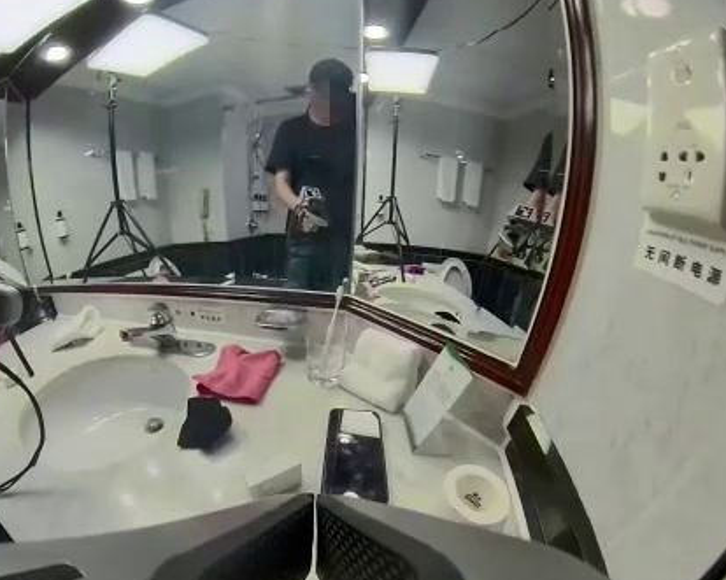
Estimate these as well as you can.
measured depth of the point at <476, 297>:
246.7 centimetres
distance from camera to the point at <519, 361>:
34.2 centimetres
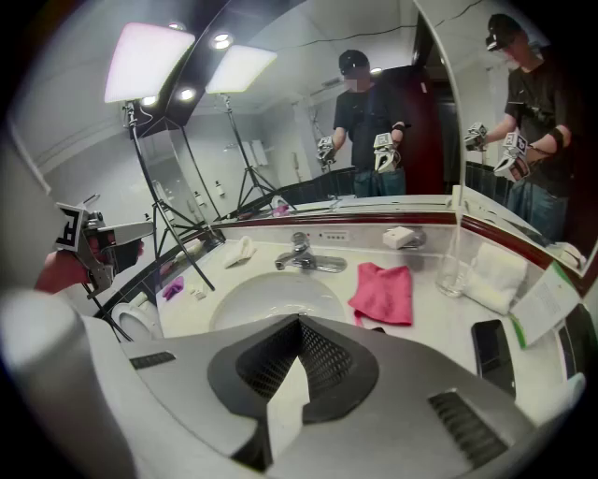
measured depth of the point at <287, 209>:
117.5 centimetres
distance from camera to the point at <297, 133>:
160.2 centimetres
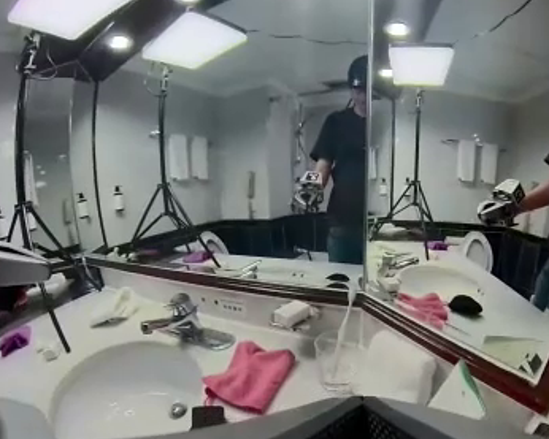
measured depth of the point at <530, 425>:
10.3 centimetres
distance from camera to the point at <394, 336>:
33.3 centimetres
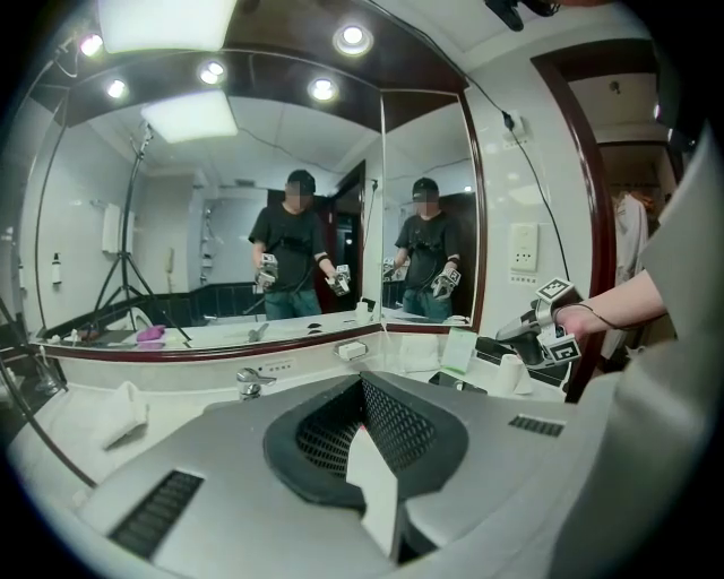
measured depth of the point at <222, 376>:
36.4 centimetres
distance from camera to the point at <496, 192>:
46.5 centimetres
